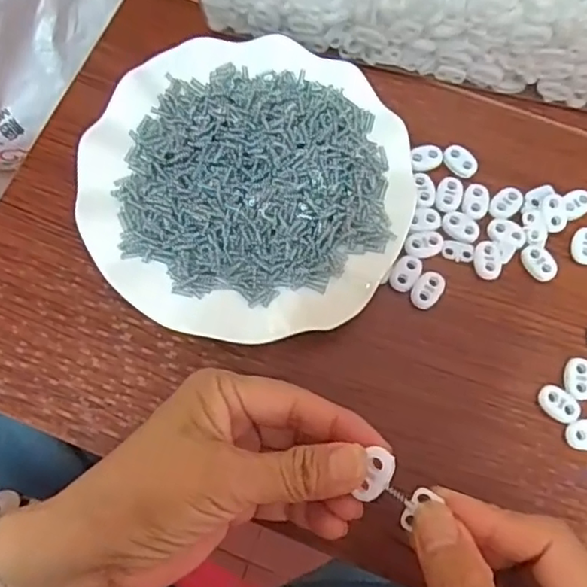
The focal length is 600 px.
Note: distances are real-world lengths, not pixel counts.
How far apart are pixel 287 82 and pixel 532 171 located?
0.159 meters

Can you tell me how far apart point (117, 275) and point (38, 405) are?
83 mm

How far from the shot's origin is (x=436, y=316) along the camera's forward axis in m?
0.338

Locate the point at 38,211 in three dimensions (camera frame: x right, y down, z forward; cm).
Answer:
(-15.3, -4.9, 35.6)

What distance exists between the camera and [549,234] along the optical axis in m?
0.352

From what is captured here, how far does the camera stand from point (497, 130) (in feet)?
1.252

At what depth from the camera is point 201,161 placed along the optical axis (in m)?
0.342

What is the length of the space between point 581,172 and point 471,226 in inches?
3.13

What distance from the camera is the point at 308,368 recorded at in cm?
32.2

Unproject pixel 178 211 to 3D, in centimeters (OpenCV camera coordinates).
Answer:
(-6.4, -4.6, 33.4)

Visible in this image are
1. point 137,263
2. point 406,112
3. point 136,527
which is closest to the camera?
point 136,527

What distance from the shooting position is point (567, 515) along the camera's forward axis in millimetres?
308

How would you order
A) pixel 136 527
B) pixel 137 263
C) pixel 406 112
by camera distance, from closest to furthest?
pixel 136 527 → pixel 137 263 → pixel 406 112

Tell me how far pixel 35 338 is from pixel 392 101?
262 mm

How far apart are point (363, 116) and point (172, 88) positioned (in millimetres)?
115

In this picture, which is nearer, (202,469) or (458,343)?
(202,469)

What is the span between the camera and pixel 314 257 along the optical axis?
1.081ft

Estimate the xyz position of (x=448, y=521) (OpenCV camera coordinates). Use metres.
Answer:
(0.058, 0.085, 0.224)

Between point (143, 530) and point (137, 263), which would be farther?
point (137, 263)

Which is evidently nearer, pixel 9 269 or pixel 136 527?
pixel 136 527

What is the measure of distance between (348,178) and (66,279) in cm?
17.3

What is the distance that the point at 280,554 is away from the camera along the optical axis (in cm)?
78.4

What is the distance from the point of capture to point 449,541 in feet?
0.716
